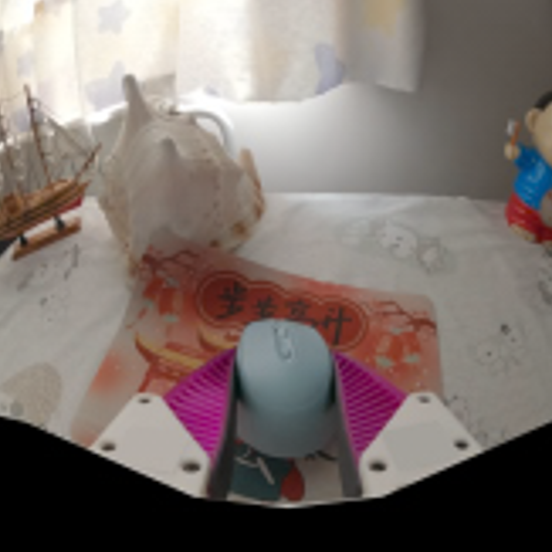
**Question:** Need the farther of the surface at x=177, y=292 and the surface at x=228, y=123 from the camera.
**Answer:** The surface at x=228, y=123.

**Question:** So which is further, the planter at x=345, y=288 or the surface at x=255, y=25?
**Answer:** This image doesn't seem to have a planter in it.

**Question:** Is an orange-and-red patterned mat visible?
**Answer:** Yes.

